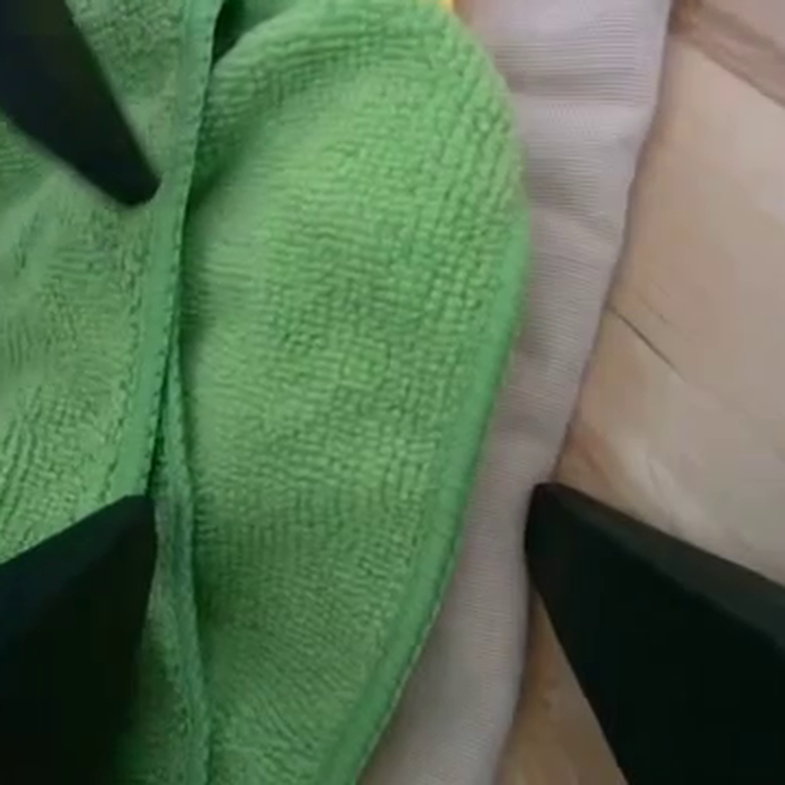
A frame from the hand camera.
Operator: What's the forward offset of the cream cloth at (570,219) from the fingertips along the tool axis? Report lengths in inches. Use a full sentence.
Robot: Projected onto the approach axis, the distance from the fingertips to the cream cloth at (570,219) comes to 1.0 in.
Operator: Determine the left-right offset of the cream cloth at (570,219) from the fingertips. Report lengths in inches. Use a full sentence.
Robot: The side-to-side move that centers the gripper on the cream cloth at (570,219) is 1.4 in to the right.
Operator: Can you tell me how I should move the hand, sideways, vertically and forward or back, to get to the green towel at (328,328)? Report lengths in inches. Use a full sentence.
Robot: For the jaws to reach the green towel at (328,328), they need to travel 0.2 in to the left, 1.1 in up and 0.5 in forward.
